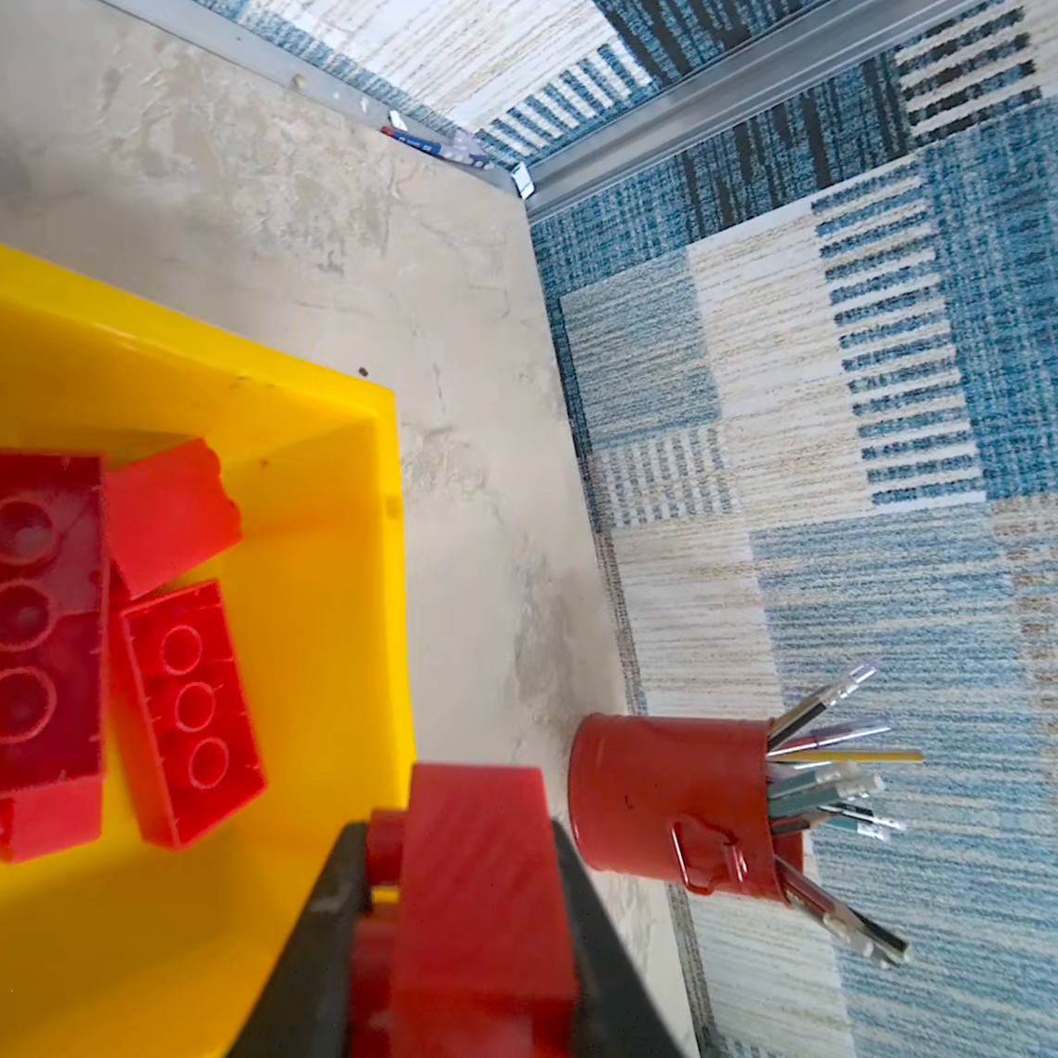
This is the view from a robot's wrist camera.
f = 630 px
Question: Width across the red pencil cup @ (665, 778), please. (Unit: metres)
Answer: 0.113 m

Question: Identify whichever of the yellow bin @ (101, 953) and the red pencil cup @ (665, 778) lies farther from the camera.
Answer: The red pencil cup

